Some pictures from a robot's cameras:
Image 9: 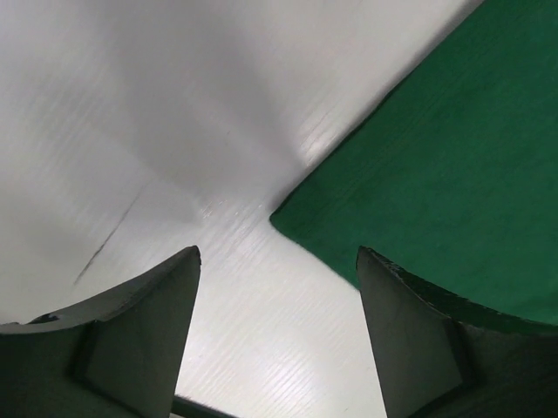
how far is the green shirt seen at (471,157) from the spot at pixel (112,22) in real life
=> around 6.6 in
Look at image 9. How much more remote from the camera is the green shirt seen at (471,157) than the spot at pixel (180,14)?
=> around 1.9 in
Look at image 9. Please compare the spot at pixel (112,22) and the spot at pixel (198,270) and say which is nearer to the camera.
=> the spot at pixel (112,22)
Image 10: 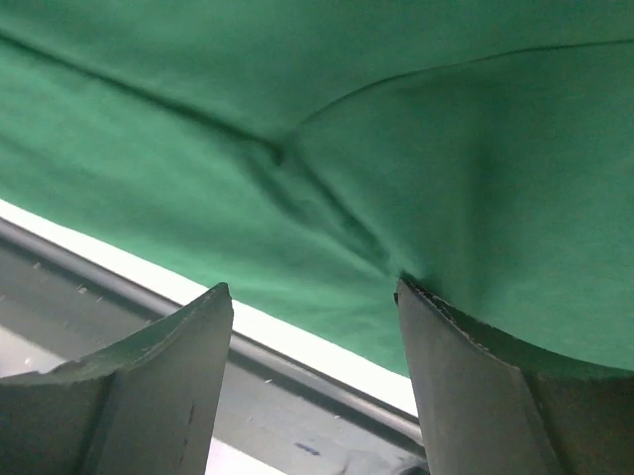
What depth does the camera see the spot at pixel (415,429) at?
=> around 9.8 in
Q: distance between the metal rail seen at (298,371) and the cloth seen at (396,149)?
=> around 6.6 in
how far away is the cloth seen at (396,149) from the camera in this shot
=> around 5.3 in
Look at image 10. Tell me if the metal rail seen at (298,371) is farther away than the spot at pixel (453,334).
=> yep
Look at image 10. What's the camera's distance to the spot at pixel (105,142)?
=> around 7.3 in
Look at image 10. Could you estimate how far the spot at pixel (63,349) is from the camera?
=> around 13.6 in
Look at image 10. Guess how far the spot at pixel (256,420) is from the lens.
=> around 11.8 in
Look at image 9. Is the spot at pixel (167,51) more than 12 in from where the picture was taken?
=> nope
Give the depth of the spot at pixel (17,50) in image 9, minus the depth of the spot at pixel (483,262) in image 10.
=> -1.4 in
